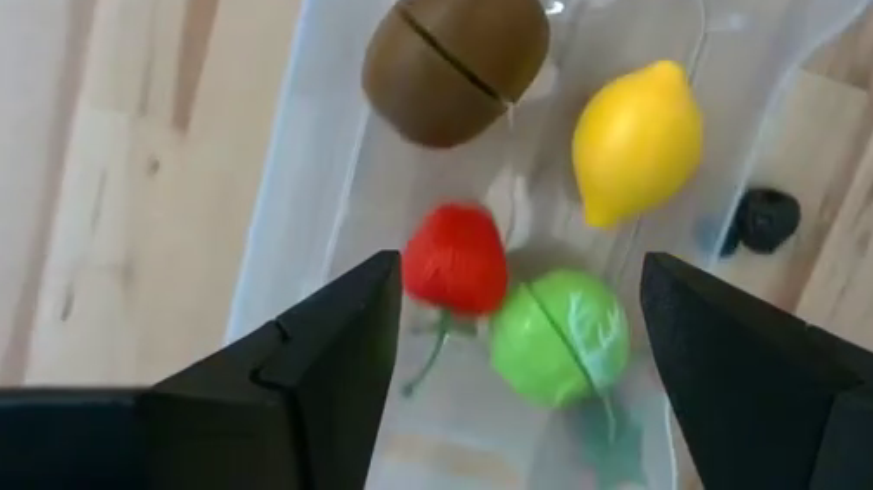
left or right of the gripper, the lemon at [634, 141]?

right

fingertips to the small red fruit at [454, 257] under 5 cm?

No.

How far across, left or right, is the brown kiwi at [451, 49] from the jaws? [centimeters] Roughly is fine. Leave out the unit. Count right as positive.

-2

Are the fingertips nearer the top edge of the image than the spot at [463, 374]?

Yes.

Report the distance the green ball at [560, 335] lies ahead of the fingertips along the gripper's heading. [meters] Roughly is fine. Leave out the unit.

0.07

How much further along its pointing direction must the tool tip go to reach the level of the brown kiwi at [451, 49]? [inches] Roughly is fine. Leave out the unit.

3

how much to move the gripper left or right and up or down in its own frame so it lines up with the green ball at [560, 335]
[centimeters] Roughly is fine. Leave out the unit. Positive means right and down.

2, 6

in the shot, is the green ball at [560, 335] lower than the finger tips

Yes.

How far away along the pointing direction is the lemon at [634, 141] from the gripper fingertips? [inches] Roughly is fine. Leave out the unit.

3

